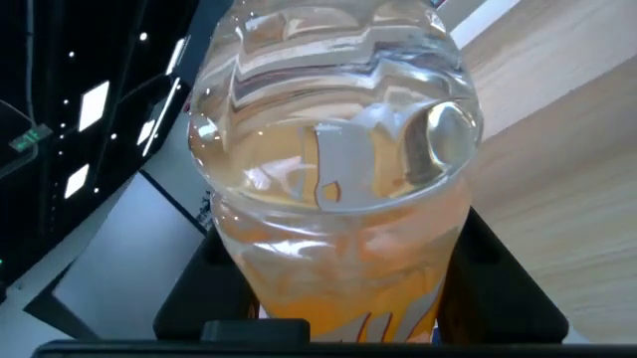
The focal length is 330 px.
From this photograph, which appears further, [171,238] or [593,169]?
[171,238]

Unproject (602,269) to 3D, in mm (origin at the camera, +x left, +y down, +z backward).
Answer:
(-219, 70, -252)

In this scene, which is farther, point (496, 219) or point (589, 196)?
point (496, 219)

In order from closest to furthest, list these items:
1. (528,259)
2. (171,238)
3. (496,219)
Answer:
1. (528,259)
2. (496,219)
3. (171,238)

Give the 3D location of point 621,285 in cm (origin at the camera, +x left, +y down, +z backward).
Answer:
(-21.8, 7.7, -23.6)

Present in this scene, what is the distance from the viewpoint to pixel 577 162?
0.331 m

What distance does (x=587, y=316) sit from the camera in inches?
9.50

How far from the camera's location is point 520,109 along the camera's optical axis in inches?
16.60

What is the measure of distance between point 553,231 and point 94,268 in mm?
869

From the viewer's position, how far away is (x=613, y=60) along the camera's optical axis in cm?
35.3

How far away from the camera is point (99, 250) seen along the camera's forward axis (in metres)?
0.731

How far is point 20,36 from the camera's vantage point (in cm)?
232.4

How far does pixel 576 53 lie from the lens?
14.17 inches

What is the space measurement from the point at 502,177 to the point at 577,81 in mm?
135

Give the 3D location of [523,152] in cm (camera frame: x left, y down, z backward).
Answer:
(-25.4, -3.2, -40.5)

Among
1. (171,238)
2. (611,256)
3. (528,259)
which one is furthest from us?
(171,238)

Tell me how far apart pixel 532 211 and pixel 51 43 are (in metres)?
3.318

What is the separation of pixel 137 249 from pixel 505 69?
79.5 centimetres

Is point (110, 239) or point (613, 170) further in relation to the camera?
point (110, 239)

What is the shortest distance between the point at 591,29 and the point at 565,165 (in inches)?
5.69

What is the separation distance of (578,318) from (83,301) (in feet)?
3.089

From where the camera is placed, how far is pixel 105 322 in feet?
2.626

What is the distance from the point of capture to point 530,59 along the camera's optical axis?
14.92 inches
